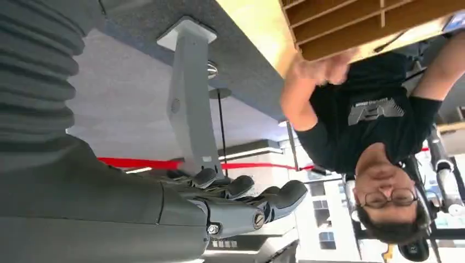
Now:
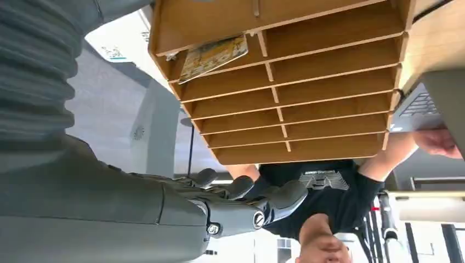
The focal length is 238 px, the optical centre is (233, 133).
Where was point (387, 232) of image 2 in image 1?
[439, 163]
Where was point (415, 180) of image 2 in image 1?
[462, 109]
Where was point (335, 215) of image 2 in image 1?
[392, 143]
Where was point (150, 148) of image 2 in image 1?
[190, 117]
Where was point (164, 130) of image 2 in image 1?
[199, 98]
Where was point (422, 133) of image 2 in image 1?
out of view
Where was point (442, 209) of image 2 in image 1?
out of view
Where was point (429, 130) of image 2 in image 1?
out of view
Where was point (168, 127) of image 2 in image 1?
[202, 95]
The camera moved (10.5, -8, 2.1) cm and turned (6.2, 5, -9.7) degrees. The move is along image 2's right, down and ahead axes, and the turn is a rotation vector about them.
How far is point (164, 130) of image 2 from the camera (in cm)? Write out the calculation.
Same point in image 1: (199, 98)
Lens distortion: small
With the camera's turn undone = (199, 98) rotated by (-6.2, -5, 9.7) degrees = (182, 117)
Disparity in x = 182 − 164 = 18 px
Pixels from centre = 182 − 233 = -51 px
Depth = (focal length × move right − pixels from centre × move ahead) ÷ disparity = (238 × 10.5 − (-51) × 2.1) ÷ 18 = (2499 − (-107.1)) ÷ 18 = 2606.1 ÷ 18 = 144.8 cm
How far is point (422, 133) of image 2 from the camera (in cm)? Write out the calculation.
Same point in image 1: out of view, so can't triangulate
Depth by eye ≈ 53.5 cm
